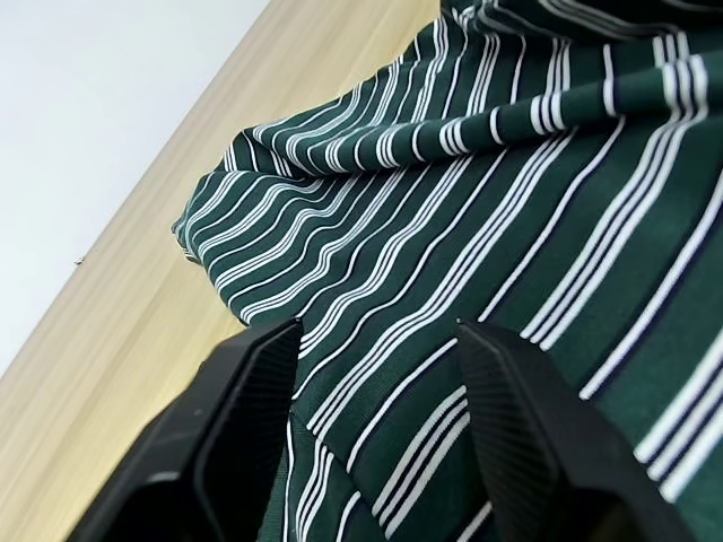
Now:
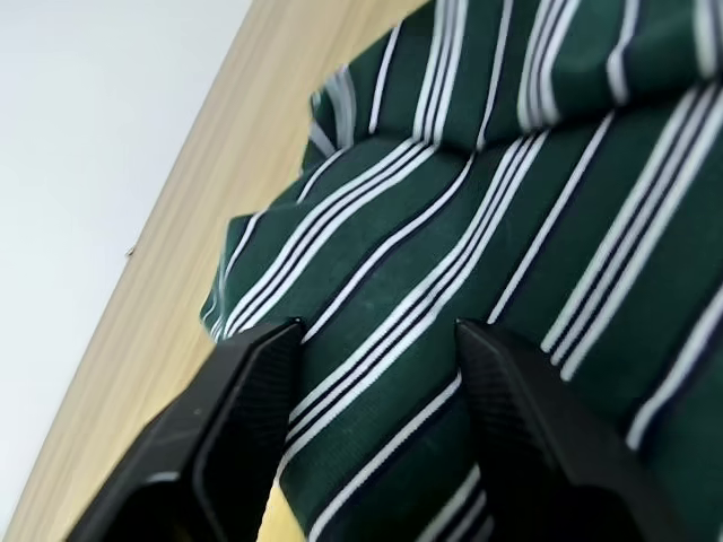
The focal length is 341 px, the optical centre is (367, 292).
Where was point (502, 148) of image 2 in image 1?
moved
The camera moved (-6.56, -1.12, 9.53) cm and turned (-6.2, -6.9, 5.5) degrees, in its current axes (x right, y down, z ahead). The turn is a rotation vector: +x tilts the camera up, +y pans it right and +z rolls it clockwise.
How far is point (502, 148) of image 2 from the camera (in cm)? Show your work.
Same point in image 1: it moved, so can't triangulate
Depth by eye: about 11.2 cm
